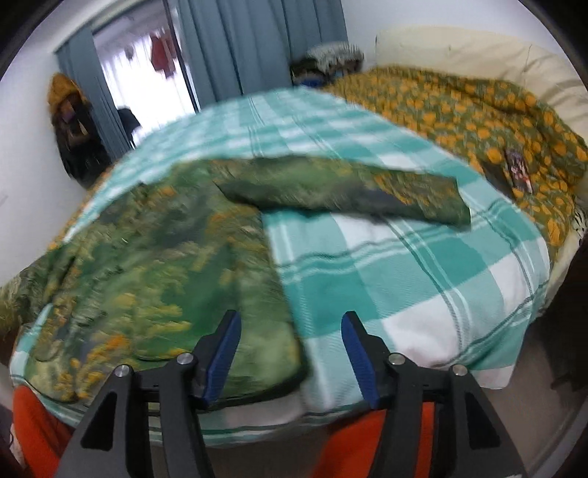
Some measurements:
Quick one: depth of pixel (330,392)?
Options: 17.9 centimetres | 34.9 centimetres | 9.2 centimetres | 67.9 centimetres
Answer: 17.9 centimetres
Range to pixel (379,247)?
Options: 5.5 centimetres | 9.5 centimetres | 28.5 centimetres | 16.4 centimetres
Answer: 28.5 centimetres
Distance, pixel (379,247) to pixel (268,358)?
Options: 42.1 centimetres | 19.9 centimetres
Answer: 19.9 centimetres
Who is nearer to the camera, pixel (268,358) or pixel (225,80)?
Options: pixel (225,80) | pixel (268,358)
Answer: pixel (268,358)
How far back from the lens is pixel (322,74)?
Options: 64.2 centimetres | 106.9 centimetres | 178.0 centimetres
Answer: 178.0 centimetres
